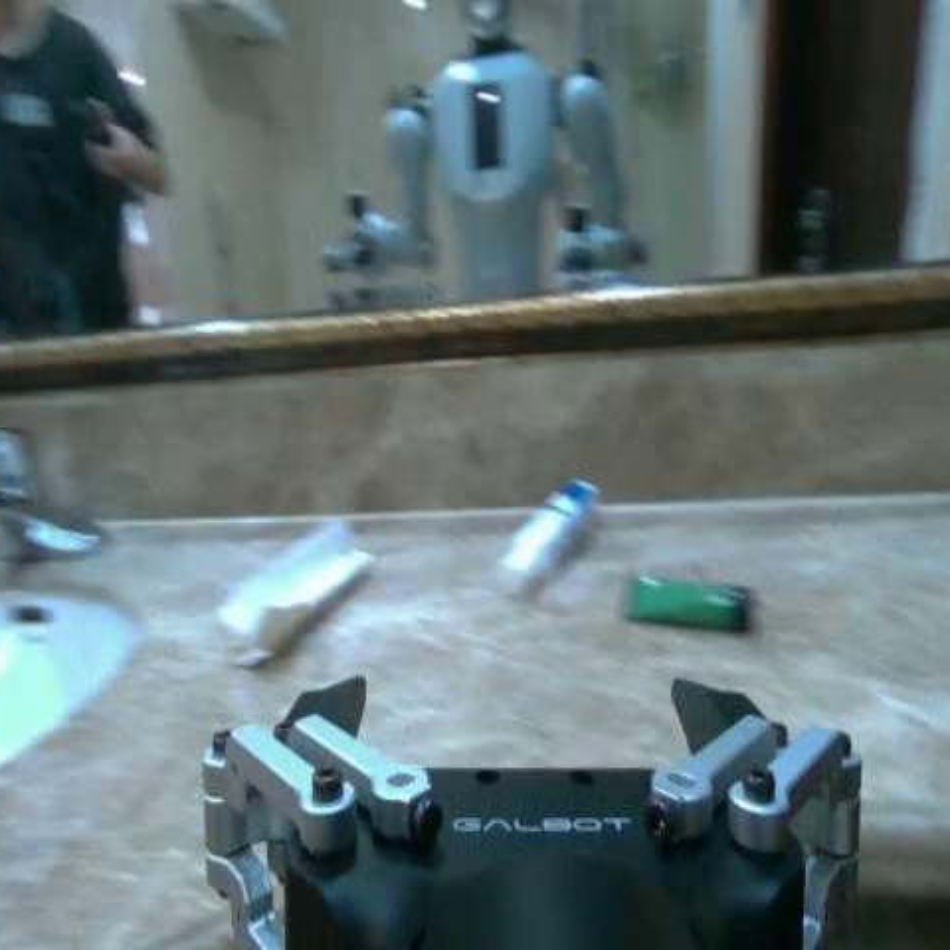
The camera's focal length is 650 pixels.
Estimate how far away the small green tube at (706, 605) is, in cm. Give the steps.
Physical size ≈ 9.8 cm
Endpoints: (625, 596), (753, 611)
Apparent size = √((753 − 625)² + (611 − 596)²) = 129 px
Distance from the camera = focal length × physical size / apparent size = 650 × 9.8 / 129 = 49.4 cm
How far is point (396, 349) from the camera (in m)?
0.704
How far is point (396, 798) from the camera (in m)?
0.123
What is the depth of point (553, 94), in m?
1.421
